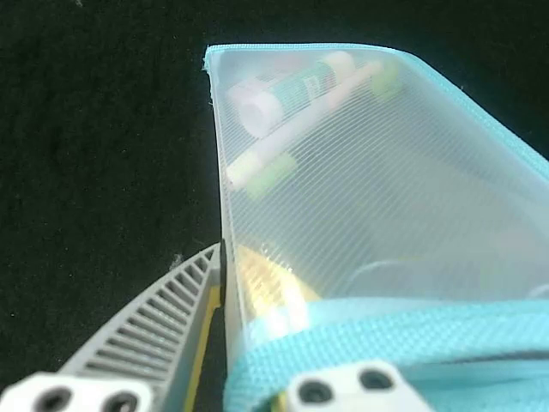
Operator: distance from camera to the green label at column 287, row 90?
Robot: 246 mm
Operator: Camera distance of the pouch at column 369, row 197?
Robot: 217 mm
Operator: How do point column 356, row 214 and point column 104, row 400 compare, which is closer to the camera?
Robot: point column 104, row 400
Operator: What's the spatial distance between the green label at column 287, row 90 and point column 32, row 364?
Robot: 217 mm
